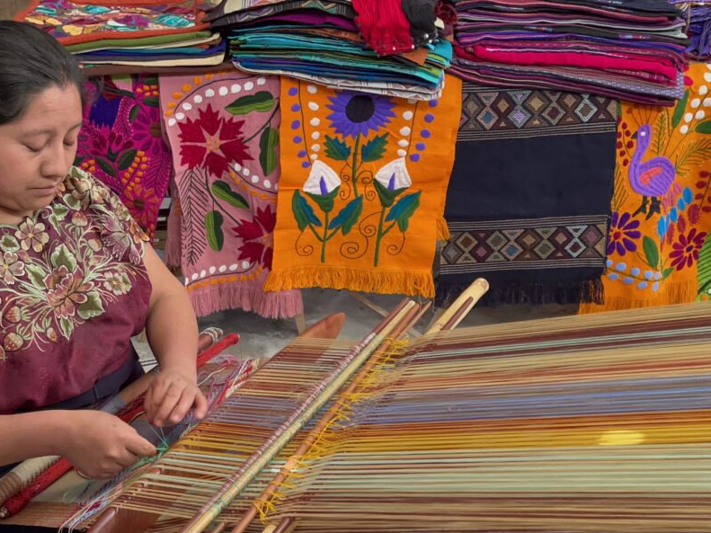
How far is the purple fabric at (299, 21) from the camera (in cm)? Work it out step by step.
Edge pixels: (237, 28), (357, 31)
True span ≈ 32.8 cm
Span in pixels = √((357 - 237)² + (31 - 28)²) = 120 px
Focal length ≈ 860 px
Distance from the camera = focal length · true span / span in pixels = 860 · 32.8 / 120 = 235.1 cm
